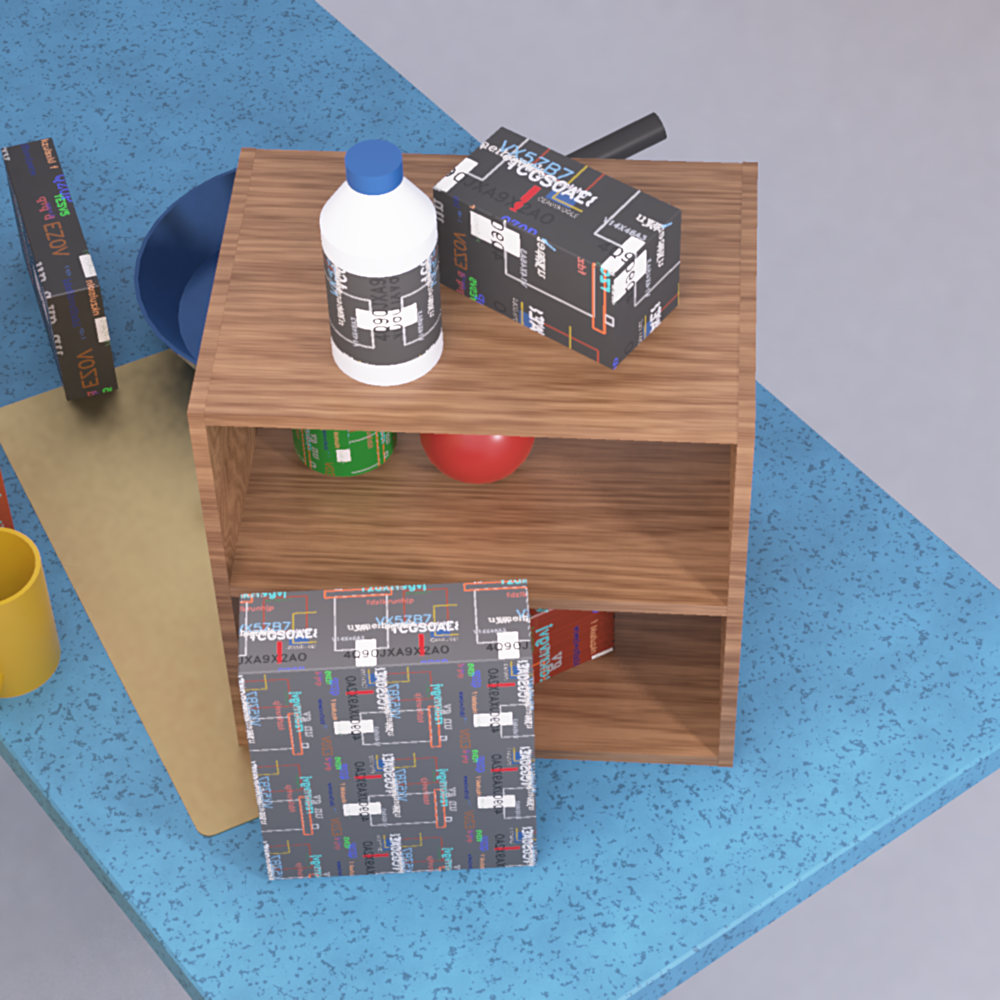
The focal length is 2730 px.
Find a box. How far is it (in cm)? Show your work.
Location: (60, 269)
Edges: (23, 143), (98, 393)
Span in the image = √((98 - 23)² + (393 - 143)²) = 261 px
Physical span ≈ 19.1 cm
Depth = focal length · physical span / span in the image = 2730 · 19.1 / 261 = 199.8 cm
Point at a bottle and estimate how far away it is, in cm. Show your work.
Location: (381, 270)
Edges: (324, 266), (437, 257)
Span in the image = √((437 - 324)² + (266 - 257)²) = 113 px
Physical span ≈ 6.0 cm
Depth = focal length · physical span / span in the image = 2730 · 6.0 / 113 = 145.0 cm
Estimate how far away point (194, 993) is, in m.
1.605
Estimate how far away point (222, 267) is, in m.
1.564
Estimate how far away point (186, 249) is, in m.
1.990
